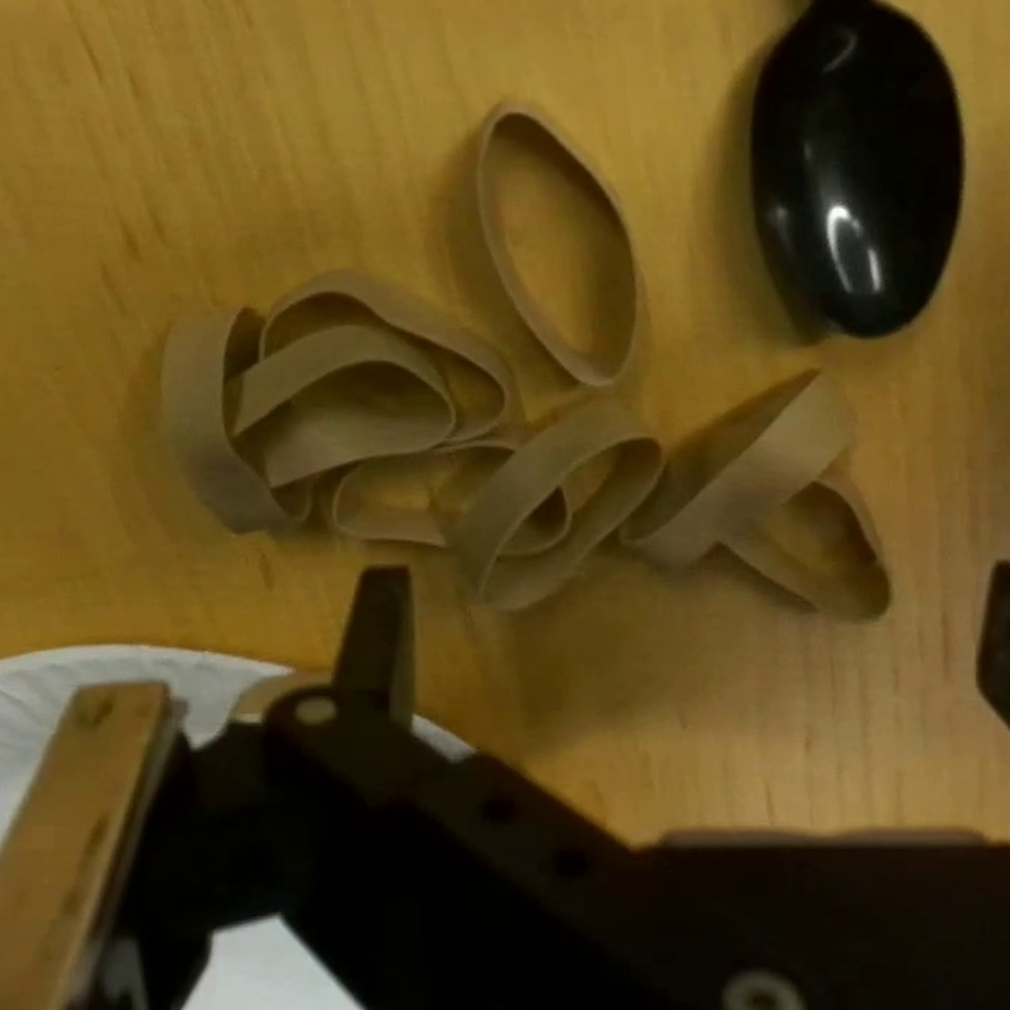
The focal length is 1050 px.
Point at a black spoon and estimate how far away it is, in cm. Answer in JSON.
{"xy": [856, 123], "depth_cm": 17.7}
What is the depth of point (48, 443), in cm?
23.2
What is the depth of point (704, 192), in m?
0.196
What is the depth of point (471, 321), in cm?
21.2
